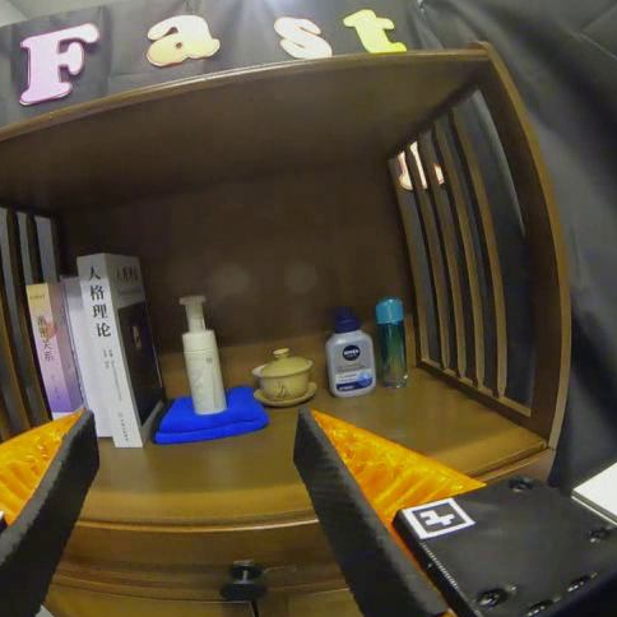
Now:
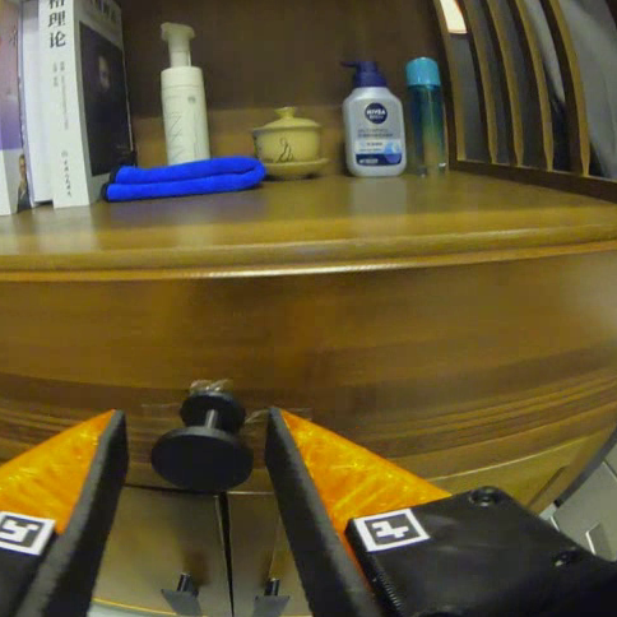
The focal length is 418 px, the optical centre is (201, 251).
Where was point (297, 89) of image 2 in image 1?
[289, 315]
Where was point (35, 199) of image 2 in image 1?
[97, 435]
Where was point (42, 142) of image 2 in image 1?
[100, 403]
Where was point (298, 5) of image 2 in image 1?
[286, 243]
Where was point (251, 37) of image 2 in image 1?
[249, 278]
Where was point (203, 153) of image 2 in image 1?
[220, 400]
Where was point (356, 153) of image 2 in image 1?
[336, 383]
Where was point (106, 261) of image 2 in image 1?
[187, 528]
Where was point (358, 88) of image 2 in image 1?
[337, 333]
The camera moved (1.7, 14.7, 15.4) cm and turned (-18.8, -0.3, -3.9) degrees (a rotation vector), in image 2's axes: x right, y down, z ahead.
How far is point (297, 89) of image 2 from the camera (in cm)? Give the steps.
Same point in image 1: (289, 315)
Lens distortion: too large to triangulate
Depth ≈ 45.1 cm
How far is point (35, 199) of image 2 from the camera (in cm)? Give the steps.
Same point in image 1: (97, 435)
Lens distortion: too large to triangulate
Depth ≈ 36.5 cm
